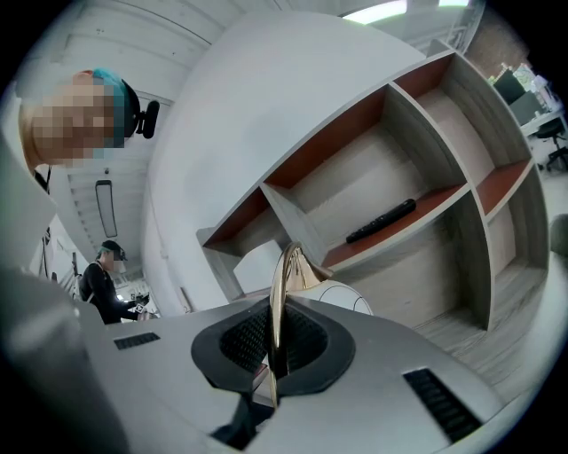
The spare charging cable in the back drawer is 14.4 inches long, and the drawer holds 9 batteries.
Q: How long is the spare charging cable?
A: The spare charging cable is 14.4 inches long.
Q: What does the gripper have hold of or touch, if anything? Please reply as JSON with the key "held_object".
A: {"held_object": "thin, curved, shiny gold-coloured object"}
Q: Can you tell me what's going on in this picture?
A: A fisheye view from a gripper shows a shiny gold-coloured object at its jaws, in front of a wooden-look shelf unit in a bright indoor space with people nearby.
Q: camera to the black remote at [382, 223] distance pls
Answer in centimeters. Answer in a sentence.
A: From where the picture was taken, the black remote at [382, 223] is about 22.4 cm away.
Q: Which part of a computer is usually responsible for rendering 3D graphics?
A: The graphics processor (GPU)
